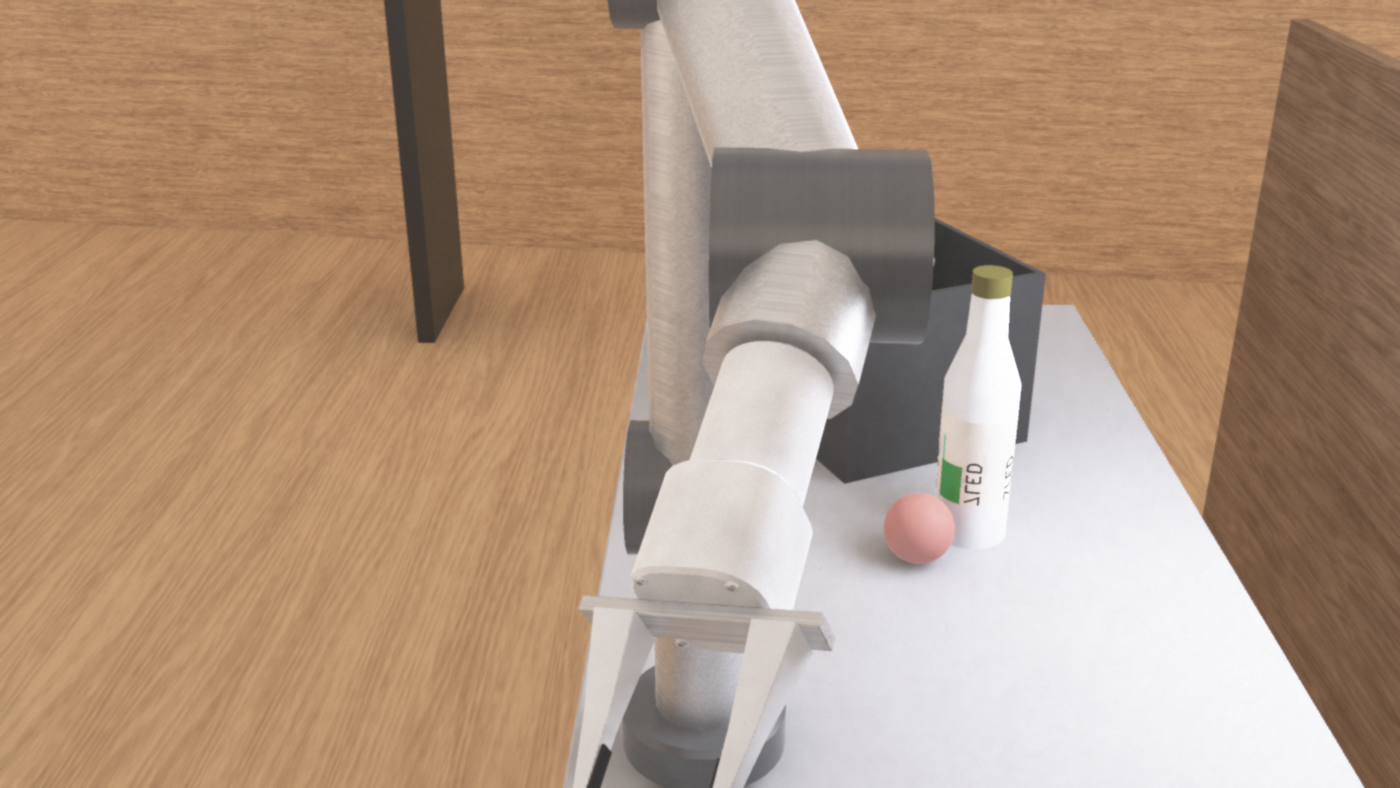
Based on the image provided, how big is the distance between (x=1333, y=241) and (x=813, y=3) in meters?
2.755

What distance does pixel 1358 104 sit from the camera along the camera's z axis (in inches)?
51.60

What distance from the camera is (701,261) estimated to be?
718 mm

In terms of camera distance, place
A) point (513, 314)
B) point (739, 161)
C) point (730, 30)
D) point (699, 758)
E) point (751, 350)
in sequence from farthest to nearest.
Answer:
point (513, 314), point (699, 758), point (730, 30), point (739, 161), point (751, 350)

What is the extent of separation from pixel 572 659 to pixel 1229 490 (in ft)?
3.895

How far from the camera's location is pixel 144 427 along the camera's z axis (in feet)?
10.531

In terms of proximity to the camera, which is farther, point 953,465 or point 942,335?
point 942,335

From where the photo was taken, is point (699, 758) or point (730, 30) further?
point (699, 758)

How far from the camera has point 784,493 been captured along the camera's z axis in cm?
47.2

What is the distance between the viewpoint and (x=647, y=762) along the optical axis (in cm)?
85.2

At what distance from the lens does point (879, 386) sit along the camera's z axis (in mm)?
1188

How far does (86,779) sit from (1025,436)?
1.602m

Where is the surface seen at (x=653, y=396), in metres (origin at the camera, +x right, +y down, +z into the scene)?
(-0.027, 0.001, 0.773)

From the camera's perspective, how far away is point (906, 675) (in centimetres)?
96.0

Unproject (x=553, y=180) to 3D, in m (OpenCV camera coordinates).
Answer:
(-0.464, -0.676, 4.283)

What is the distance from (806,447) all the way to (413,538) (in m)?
2.350

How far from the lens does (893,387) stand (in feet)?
3.920

